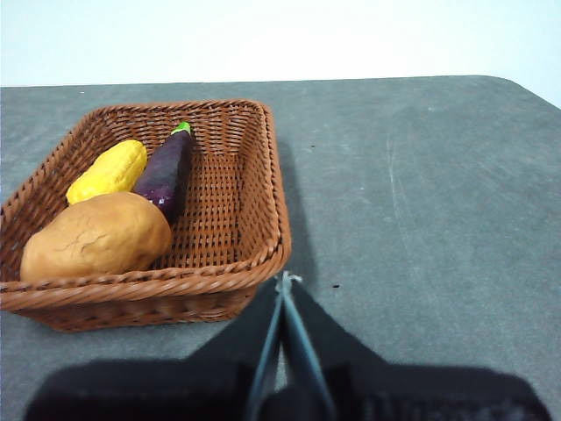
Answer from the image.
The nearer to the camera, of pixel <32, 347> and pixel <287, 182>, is pixel <32, 347>.
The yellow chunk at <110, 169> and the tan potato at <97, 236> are 11 cm apart.
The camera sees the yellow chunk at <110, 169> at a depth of 33 cm.
